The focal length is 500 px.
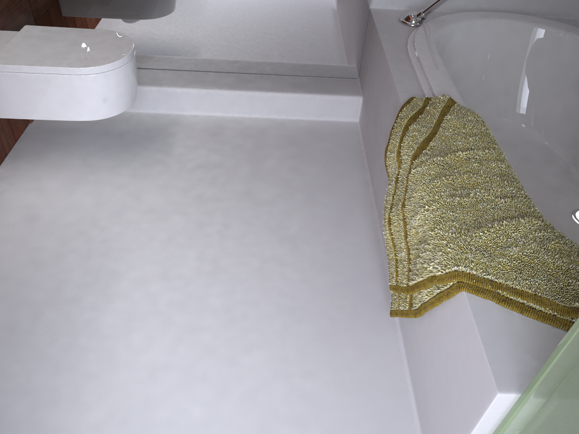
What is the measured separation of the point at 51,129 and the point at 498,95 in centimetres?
193

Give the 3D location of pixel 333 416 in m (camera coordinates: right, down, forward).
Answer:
(0.11, 0.51, 1.28)

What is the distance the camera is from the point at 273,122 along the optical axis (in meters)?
2.28

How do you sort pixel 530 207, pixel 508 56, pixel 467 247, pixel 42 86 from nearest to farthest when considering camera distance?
pixel 467 247
pixel 530 207
pixel 42 86
pixel 508 56

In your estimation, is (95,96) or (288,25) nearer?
(95,96)

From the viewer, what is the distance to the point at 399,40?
6.28 feet

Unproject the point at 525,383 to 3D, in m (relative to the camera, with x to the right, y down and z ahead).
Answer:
(0.41, 0.29, 0.87)

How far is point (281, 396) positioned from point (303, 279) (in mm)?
406

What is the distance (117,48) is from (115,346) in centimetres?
104

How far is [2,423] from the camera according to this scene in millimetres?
1218

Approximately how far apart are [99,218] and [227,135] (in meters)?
0.68

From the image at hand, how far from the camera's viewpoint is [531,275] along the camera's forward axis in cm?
101

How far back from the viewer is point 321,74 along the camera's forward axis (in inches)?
92.1

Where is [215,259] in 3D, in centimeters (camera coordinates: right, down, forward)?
(-24, 14, 165)

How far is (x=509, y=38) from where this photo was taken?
208cm

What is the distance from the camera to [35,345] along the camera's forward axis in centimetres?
138

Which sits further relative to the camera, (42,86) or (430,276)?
(42,86)

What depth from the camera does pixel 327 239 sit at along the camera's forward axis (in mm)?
1743

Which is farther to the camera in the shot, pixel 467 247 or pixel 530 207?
pixel 530 207

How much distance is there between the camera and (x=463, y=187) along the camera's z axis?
120 cm

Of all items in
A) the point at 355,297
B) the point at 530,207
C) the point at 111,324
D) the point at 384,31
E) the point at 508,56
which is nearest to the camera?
the point at 530,207

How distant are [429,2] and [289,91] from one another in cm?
70

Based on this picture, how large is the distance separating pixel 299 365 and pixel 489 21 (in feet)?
5.21
